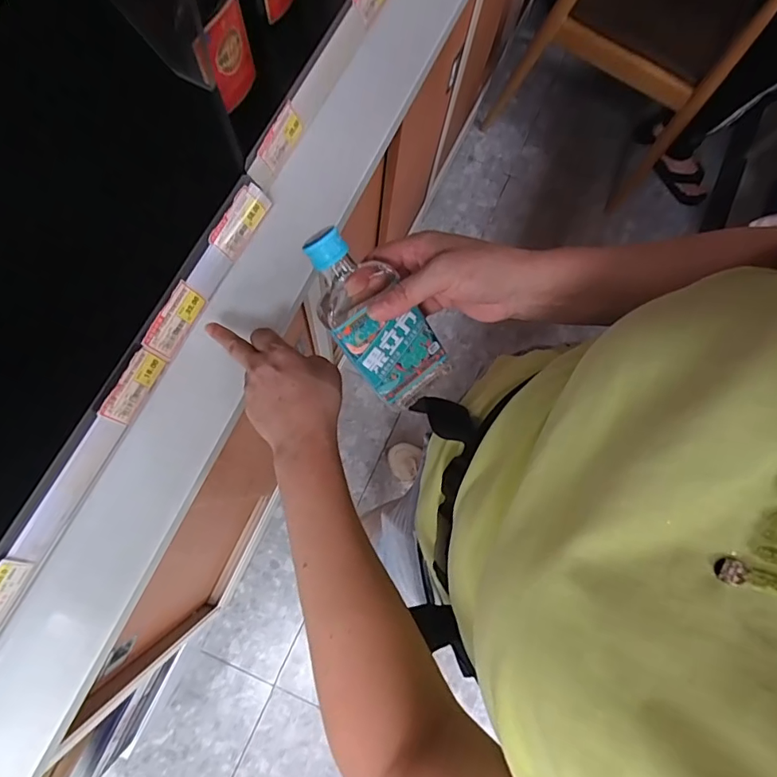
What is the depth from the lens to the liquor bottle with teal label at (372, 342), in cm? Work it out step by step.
Edge pixels: (315, 234), (421, 390)
Physical span across the view ≈ 14.8 cm
Span in the image = √((421 − 315)² + (390 − 234)²) = 189 px
Focal length ≈ 460 px
Distance from the camera = focal length × physical span / span in the image = 460 × 14.8 / 189 = 36.0 cm
